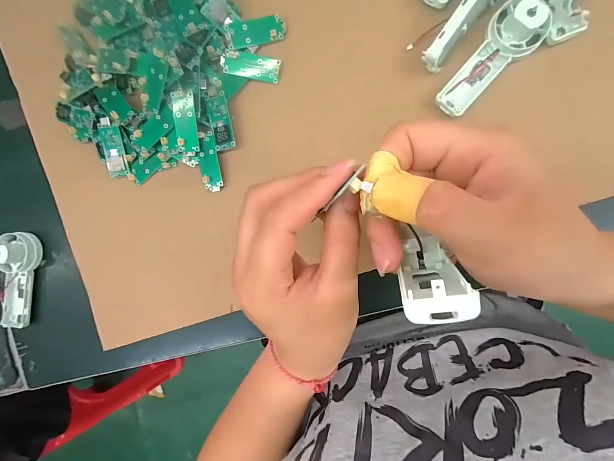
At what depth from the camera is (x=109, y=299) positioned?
31.9cm

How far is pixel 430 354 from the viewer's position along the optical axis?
8.95 inches

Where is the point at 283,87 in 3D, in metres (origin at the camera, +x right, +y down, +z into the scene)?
(-0.020, -0.124, 0.255)

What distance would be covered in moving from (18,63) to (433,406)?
1.524 feet

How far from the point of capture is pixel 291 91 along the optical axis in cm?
25.4

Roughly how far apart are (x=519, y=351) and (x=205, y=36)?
349 mm

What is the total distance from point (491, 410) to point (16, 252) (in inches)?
15.75

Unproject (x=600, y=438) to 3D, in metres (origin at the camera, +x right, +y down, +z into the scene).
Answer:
(0.135, 0.095, 0.134)

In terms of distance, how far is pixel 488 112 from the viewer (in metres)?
0.248

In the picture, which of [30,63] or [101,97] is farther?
[30,63]

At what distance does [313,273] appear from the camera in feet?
0.487

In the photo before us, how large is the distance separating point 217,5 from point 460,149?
239mm

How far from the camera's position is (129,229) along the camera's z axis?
1.164 feet

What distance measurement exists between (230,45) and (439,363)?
1.005 ft

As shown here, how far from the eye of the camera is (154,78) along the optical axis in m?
0.242

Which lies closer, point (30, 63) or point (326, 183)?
point (326, 183)

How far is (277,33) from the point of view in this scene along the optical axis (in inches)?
9.80

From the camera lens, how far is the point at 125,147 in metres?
0.268

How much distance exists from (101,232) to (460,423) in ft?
1.178

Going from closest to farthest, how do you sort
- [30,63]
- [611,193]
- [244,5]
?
[611,193] < [244,5] < [30,63]

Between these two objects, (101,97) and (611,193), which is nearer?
(611,193)

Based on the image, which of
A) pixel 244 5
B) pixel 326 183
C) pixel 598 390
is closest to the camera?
pixel 326 183

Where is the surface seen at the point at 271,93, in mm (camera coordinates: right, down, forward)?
(-31, -120, 256)
